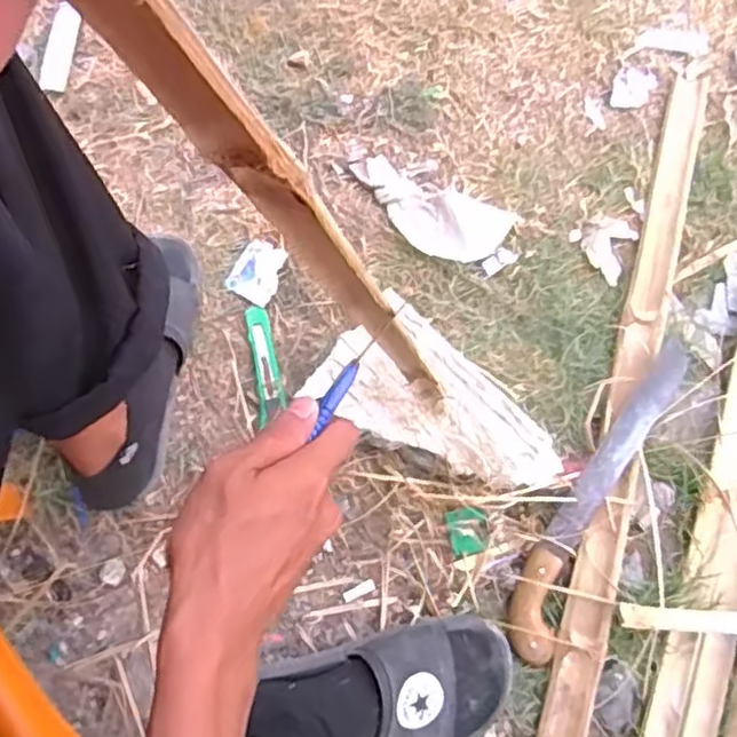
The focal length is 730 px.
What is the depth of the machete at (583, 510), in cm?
67.5
